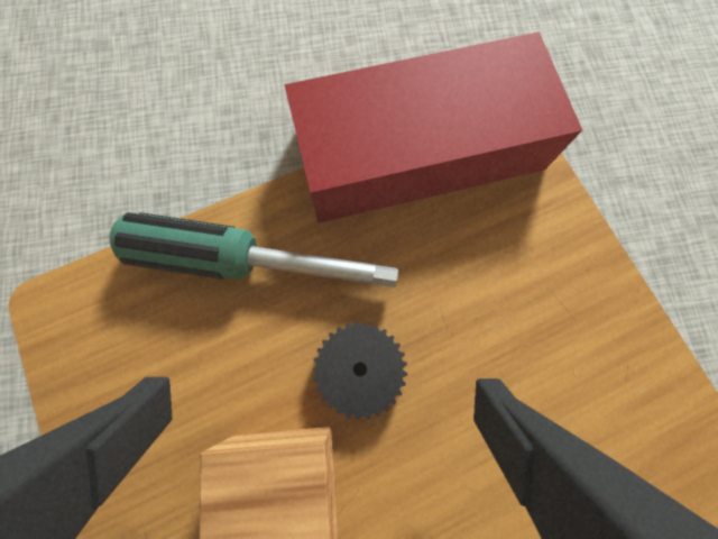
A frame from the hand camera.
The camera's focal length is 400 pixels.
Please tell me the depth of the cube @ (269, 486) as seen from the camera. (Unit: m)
0.125 metres

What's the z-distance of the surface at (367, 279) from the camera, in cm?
16.7 centimetres

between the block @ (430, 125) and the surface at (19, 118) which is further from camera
the surface at (19, 118)

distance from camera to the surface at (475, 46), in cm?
17.4 centimetres

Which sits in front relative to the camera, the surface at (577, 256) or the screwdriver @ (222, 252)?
the screwdriver @ (222, 252)

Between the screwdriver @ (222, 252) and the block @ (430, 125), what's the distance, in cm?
9.9 centimetres

